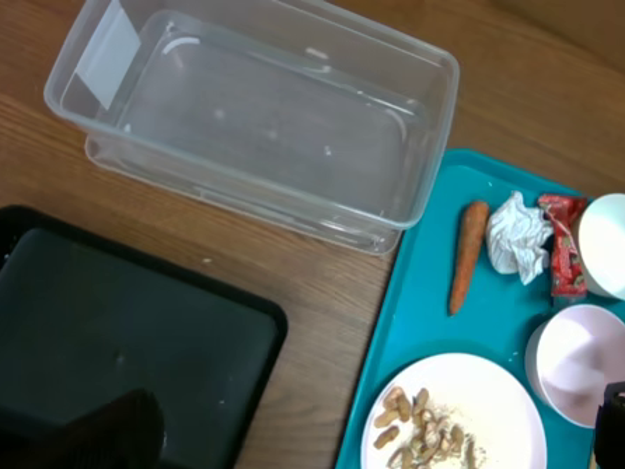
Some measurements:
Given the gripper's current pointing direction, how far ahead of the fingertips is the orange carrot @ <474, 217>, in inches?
15.0 in

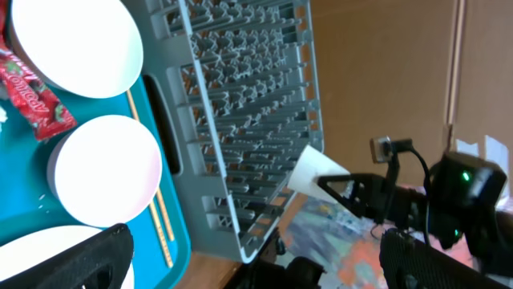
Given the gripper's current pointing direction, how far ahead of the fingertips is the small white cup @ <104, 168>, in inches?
7.4 in

